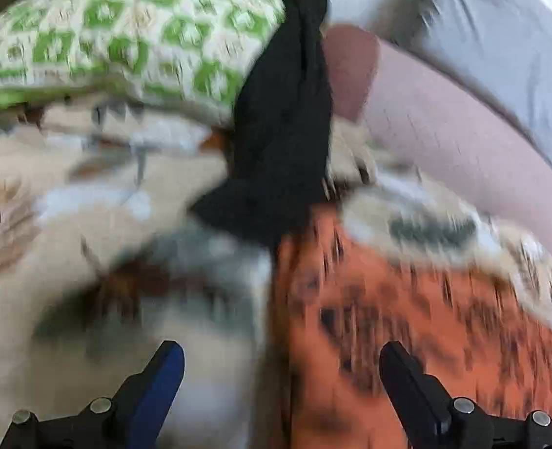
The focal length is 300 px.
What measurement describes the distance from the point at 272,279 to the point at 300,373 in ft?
0.264

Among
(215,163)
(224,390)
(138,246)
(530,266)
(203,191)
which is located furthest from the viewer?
(530,266)

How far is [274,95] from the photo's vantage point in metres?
0.275

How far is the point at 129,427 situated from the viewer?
0.059 metres

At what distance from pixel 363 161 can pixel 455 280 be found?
18.6cm

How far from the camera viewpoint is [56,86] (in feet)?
0.766

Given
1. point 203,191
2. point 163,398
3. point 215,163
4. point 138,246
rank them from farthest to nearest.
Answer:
point 215,163
point 203,191
point 138,246
point 163,398

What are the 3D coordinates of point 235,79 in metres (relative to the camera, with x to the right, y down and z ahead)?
(-0.039, -0.142, 0.266)

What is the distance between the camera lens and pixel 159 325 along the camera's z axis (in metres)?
0.147

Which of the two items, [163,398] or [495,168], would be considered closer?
[163,398]

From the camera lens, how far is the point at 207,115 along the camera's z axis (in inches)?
11.46

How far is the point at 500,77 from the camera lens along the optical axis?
43.0cm

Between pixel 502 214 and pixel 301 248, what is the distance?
1.499 feet

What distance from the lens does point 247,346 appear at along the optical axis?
0.539ft

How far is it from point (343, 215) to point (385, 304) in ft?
0.417

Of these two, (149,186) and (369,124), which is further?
(369,124)

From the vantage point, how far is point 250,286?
0.662 feet

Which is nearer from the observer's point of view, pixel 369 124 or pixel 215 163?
pixel 215 163

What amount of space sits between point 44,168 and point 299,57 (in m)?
0.279

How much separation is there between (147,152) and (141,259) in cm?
12.4

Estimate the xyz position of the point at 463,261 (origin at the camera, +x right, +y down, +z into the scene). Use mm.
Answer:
(251, 42, 343)

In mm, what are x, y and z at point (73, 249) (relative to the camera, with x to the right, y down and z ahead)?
(-148, 13, 183)

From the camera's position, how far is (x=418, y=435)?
0.067 m
